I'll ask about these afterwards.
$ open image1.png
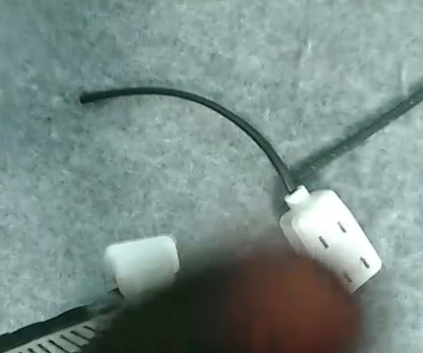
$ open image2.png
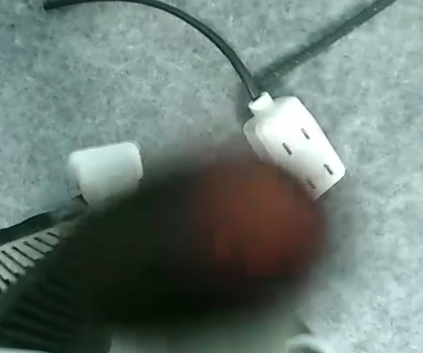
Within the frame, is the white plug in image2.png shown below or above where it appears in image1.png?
Above.

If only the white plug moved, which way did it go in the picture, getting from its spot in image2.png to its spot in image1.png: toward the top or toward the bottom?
Toward the bottom.

